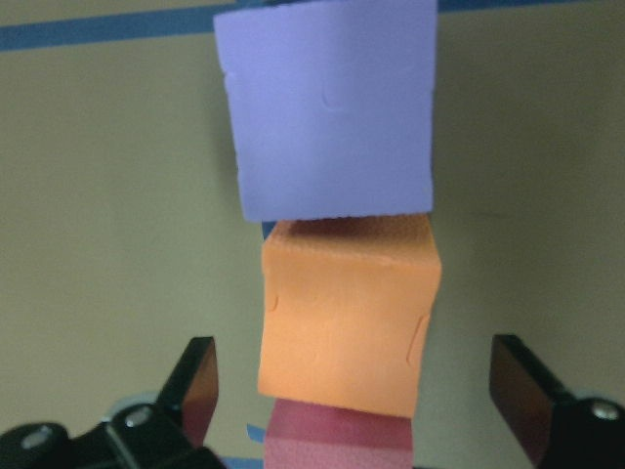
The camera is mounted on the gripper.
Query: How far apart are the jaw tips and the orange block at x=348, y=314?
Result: 1.1 centimeters
